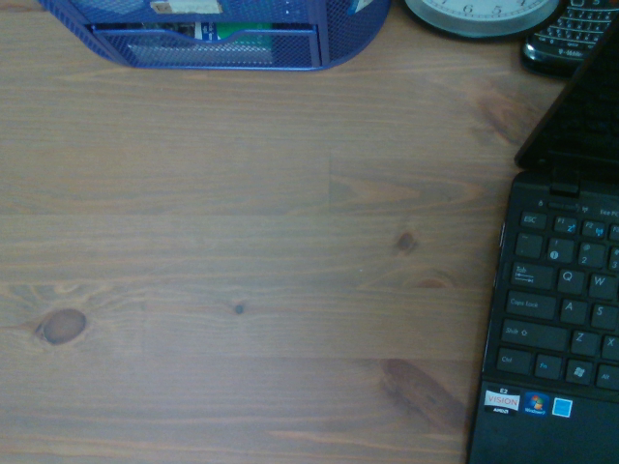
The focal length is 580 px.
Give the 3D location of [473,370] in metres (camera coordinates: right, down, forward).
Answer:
(0.093, 0.083, 0.337)

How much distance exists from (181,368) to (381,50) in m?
0.232

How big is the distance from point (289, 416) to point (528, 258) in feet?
0.533

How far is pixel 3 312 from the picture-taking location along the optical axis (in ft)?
1.186

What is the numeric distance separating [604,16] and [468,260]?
0.538 ft

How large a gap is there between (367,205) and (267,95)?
93 millimetres

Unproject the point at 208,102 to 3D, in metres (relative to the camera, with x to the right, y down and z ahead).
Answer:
(-0.064, -0.077, 0.368)

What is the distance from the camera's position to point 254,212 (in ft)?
1.183

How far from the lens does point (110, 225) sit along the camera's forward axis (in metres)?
0.364

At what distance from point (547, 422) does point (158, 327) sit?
0.225 m

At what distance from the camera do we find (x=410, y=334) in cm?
34.5

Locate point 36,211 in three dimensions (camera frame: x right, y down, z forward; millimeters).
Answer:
(-170, -9, 367)

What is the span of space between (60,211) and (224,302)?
0.385 ft

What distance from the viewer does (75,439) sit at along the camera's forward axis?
13.77 inches

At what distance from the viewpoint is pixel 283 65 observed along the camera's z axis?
361 mm

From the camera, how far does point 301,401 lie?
34.5cm

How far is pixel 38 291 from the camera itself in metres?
0.362

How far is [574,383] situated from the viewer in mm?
307
